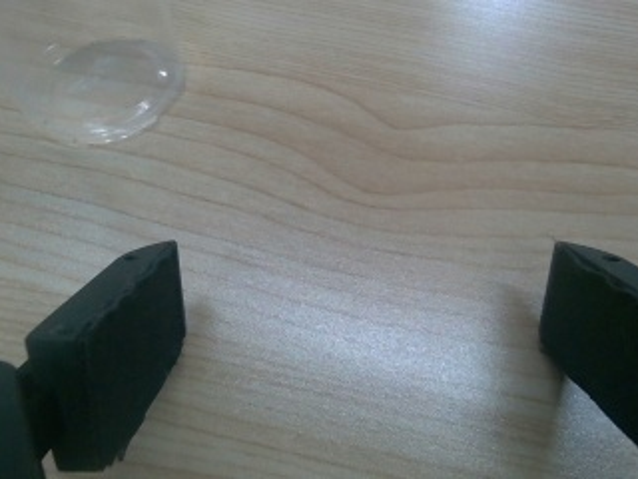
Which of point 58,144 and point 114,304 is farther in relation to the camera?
point 58,144

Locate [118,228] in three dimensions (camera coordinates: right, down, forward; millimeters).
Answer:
(-53, -3, 116)

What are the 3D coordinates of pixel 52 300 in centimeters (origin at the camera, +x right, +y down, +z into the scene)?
(-6.5, 1.5, 10.7)

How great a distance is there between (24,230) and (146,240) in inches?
1.32

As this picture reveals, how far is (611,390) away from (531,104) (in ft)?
0.307

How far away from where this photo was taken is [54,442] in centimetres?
6.1

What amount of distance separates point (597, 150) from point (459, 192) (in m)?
0.045

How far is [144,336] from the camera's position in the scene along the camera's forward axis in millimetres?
73

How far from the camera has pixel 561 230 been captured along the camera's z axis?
0.373ft

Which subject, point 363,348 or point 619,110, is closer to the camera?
point 363,348

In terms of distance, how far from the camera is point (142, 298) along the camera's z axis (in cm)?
7.2

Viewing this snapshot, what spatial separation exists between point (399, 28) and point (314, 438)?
0.439 feet

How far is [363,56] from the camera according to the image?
145mm

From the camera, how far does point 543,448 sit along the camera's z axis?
0.090m

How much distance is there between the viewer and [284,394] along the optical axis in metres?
0.096

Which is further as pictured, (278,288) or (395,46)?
(395,46)

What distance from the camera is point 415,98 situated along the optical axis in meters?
0.136

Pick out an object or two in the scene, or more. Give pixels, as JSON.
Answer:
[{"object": "small clear cup", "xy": [96, 84]}]
